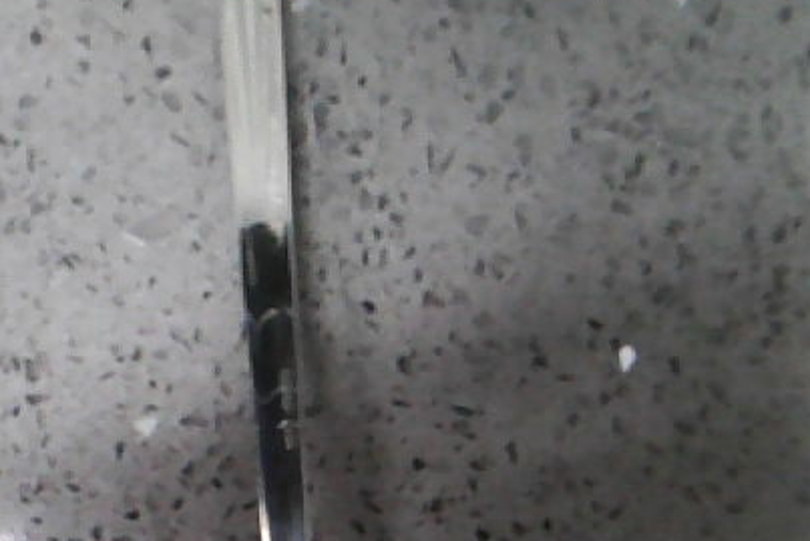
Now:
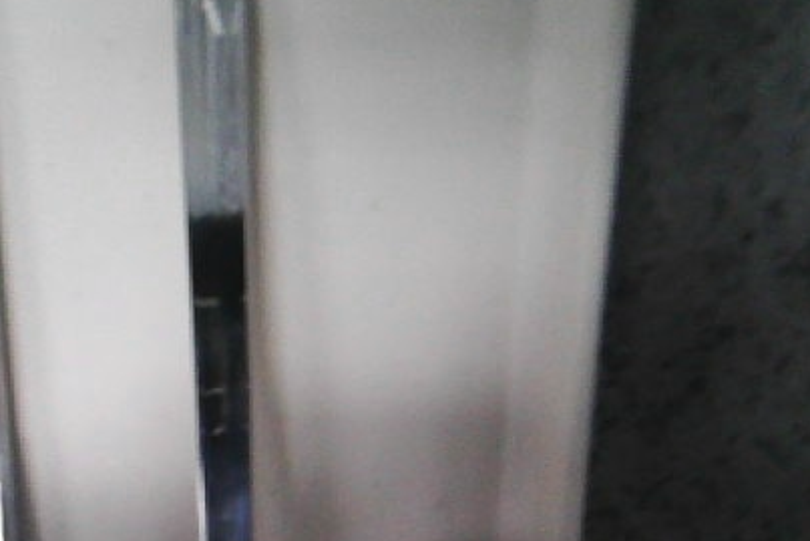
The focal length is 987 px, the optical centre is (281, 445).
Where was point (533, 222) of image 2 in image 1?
out of view
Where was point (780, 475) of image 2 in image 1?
out of view
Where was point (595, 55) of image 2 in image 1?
out of view
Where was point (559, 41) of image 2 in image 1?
out of view
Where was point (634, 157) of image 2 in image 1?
out of view
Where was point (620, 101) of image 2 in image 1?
out of view
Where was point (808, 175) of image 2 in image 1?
out of view
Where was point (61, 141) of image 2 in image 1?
out of view
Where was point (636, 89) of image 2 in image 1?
out of view
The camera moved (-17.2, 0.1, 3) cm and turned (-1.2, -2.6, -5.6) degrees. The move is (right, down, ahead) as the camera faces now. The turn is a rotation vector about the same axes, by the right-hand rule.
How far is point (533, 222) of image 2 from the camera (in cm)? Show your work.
Match in image 1: out of view, so can't triangulate
Depth ≈ 12.7 cm
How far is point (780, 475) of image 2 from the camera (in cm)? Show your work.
Match in image 1: out of view, so can't triangulate
Depth ≈ 13.2 cm
